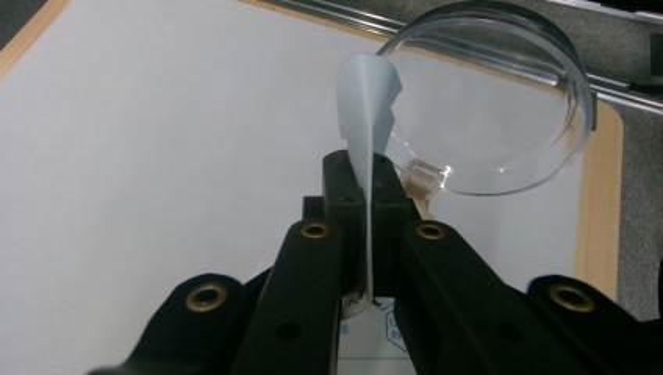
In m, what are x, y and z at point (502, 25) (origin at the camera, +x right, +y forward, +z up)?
(0.048, 0.094, 0.045)

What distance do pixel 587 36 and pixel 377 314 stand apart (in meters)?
1.455

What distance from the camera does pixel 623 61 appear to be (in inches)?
45.91

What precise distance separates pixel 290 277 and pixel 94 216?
0.857 feet

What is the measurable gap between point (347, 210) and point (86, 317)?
0.792ft

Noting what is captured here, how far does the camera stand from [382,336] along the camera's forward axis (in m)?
0.229

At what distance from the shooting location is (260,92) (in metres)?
0.304

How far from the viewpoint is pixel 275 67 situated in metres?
0.314

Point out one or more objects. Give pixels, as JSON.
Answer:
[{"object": "clear bowl", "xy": [501, 110]}]

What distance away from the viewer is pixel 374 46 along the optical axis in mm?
327

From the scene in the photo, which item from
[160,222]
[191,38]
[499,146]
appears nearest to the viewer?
[499,146]

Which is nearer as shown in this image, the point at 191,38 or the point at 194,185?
the point at 194,185

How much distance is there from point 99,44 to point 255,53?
0.149 metres

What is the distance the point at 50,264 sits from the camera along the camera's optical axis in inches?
9.63

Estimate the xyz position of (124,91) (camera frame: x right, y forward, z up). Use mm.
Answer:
(-184, 300, 86)

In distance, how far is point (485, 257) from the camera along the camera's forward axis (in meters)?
0.258

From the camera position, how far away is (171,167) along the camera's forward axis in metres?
0.275

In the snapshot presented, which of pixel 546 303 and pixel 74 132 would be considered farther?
pixel 74 132
